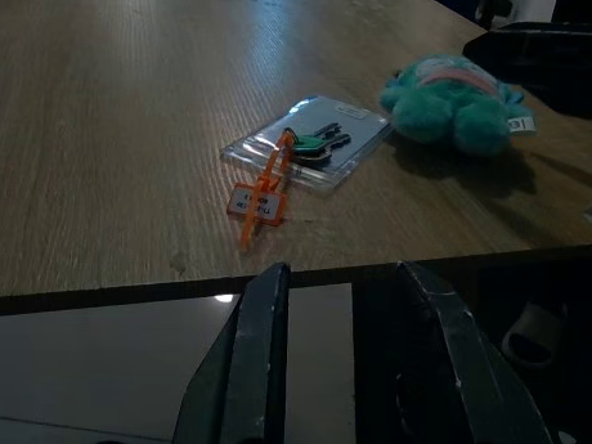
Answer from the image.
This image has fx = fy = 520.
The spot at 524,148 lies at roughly 32.9 cm from the camera.
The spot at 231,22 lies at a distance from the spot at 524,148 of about 28.6 cm.
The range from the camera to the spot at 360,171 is 28.3 cm.
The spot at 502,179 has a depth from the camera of 29.4 cm.
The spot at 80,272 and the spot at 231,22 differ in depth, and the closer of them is the spot at 80,272.
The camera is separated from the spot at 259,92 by 35.0 cm.
